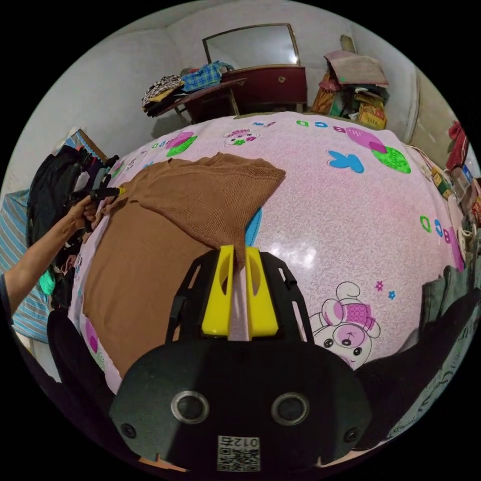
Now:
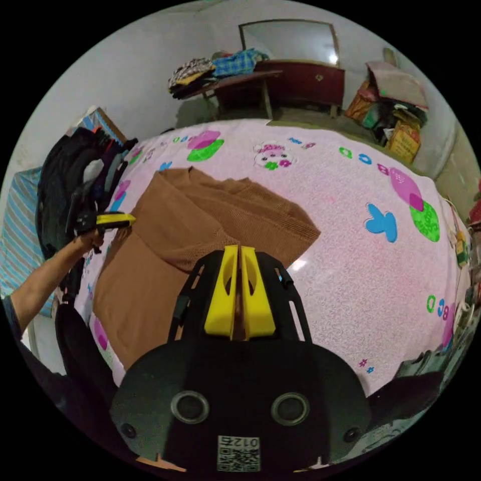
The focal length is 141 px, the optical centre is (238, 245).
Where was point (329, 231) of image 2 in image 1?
[296, 172]
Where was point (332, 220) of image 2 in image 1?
[297, 164]
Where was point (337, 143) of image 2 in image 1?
[295, 118]
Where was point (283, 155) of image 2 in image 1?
[249, 134]
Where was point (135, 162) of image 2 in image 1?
[118, 173]
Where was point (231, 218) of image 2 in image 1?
[207, 180]
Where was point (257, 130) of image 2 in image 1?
[225, 123]
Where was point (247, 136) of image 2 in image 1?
[217, 129]
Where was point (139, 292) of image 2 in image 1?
[123, 270]
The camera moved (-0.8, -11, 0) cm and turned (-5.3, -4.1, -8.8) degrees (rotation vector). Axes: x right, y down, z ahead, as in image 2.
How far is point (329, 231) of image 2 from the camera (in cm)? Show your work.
In image 1: (296, 172)
Lens distortion: too large to triangulate
Depth: about 20.1 cm
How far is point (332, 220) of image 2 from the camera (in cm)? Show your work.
In image 1: (297, 164)
Lens distortion: too large to triangulate
Depth: about 20.5 cm
